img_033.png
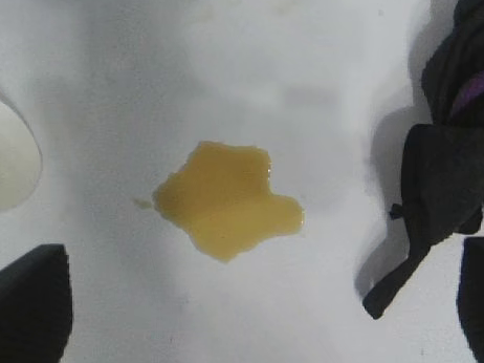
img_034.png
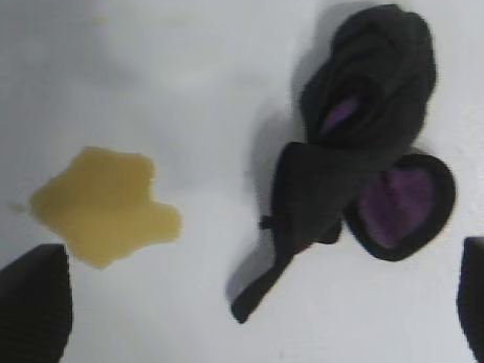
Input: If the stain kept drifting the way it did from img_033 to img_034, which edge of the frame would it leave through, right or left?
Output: left
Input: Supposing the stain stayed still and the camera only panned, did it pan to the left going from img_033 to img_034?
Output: no
